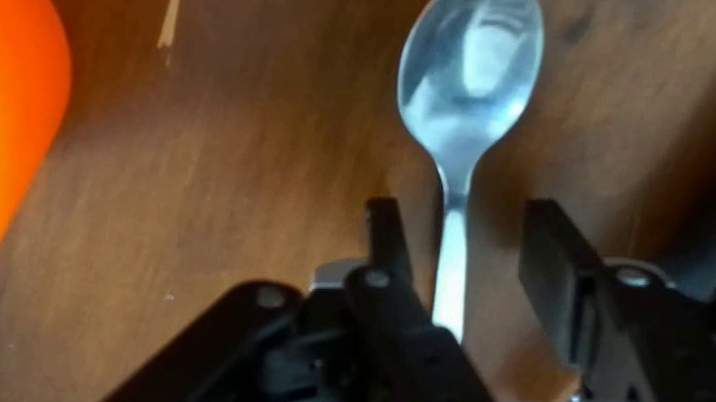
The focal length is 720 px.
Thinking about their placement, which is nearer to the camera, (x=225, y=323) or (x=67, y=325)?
(x=225, y=323)

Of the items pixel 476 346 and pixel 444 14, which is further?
pixel 476 346

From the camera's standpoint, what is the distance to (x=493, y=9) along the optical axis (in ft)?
0.49

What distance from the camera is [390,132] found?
165 millimetres

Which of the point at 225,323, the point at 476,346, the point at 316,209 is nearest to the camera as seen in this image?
the point at 225,323

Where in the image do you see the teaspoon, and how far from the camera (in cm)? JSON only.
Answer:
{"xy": [468, 112], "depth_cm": 15.9}

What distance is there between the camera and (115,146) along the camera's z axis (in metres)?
0.16

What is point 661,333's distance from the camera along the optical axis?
0.10 metres

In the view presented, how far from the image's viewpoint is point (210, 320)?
11.4 cm

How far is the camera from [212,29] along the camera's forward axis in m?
0.15

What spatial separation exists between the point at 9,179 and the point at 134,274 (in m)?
0.08

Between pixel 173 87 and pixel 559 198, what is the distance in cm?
9.5

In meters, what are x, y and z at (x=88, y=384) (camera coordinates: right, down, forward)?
(-0.069, 0.047, 0.186)

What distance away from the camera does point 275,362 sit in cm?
11.3

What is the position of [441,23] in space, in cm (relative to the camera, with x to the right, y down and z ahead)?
(1.7, -3.8, 15.0)

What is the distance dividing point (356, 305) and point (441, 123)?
5.6 cm

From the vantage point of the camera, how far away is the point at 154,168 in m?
0.16

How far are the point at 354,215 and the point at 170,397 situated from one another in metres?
0.08
